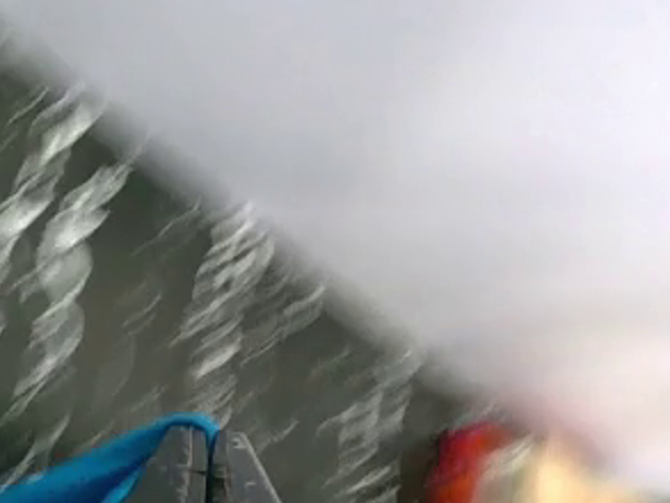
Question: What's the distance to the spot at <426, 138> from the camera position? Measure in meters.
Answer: Somewhere near 0.529 m.

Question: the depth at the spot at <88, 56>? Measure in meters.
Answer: The camera is 0.526 m from the spot at <88, 56>.

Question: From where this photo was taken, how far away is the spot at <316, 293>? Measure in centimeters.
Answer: About 71.8 cm from the camera.

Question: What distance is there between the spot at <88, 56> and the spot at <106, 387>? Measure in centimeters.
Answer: Around 20.2 cm.

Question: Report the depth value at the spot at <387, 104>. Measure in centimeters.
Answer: Somewhere near 50.7 cm.

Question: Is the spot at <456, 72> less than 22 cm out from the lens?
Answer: No.

